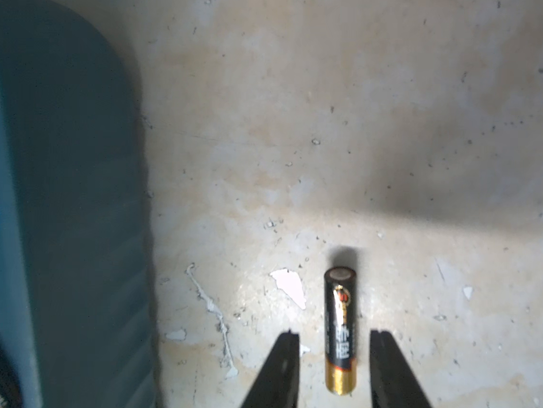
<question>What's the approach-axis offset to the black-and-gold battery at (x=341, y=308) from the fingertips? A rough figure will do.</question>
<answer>3cm.</answer>
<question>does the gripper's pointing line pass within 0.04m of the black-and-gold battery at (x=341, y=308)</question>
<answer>Yep.</answer>
